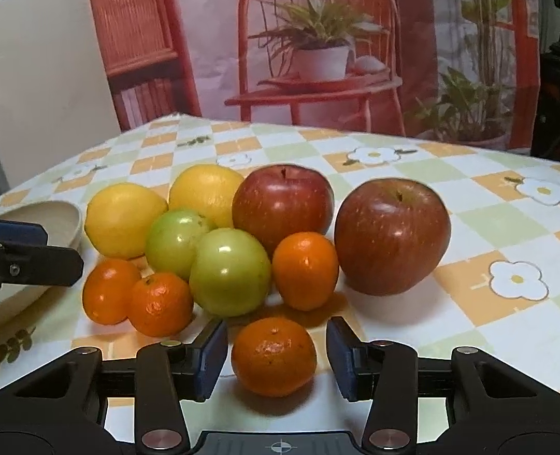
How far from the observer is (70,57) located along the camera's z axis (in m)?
1.034

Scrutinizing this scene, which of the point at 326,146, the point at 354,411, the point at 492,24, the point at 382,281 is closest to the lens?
the point at 354,411

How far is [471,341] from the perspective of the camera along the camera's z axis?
170 millimetres

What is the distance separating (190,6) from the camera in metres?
0.779

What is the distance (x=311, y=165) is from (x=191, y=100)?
609 mm

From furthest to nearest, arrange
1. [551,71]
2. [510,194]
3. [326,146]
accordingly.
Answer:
[551,71]
[326,146]
[510,194]

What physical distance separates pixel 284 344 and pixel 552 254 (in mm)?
196

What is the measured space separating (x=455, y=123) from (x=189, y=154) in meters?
0.855

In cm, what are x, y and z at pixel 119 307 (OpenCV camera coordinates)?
(-9.2, 4.6, 20.7)

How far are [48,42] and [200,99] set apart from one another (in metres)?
0.641

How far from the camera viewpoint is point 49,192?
446 mm

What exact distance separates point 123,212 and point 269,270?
121mm

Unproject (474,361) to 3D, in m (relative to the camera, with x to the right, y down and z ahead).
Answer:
(0.047, 0.032, 0.081)

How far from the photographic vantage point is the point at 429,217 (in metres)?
0.184

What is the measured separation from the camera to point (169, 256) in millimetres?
222

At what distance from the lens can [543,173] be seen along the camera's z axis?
12.51 inches

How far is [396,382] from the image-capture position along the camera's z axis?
7.7 cm

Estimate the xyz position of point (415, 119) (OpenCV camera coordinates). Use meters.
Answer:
(0.376, -0.300, 1.003)

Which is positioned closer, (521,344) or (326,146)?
(521,344)

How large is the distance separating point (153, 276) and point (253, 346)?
0.082 metres

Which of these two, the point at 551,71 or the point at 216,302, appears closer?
the point at 216,302

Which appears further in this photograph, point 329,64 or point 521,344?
point 329,64

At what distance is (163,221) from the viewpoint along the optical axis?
0.233 metres
